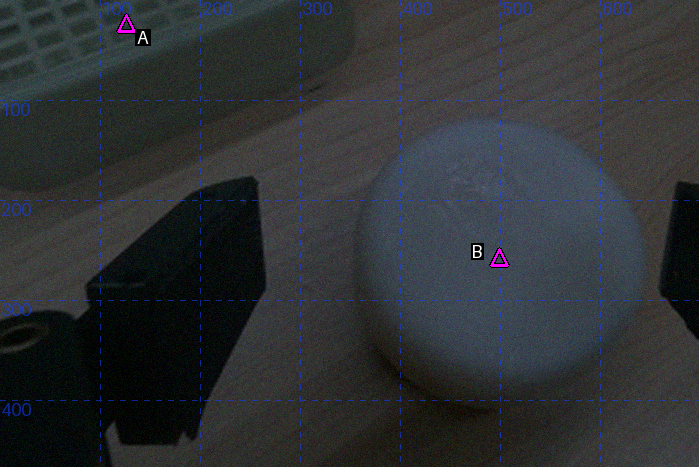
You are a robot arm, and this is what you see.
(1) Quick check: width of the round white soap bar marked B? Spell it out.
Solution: sixty millimetres
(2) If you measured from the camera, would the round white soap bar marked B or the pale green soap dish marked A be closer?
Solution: the round white soap bar
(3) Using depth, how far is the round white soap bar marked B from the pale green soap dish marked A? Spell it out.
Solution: one hundred thirty-five millimetres
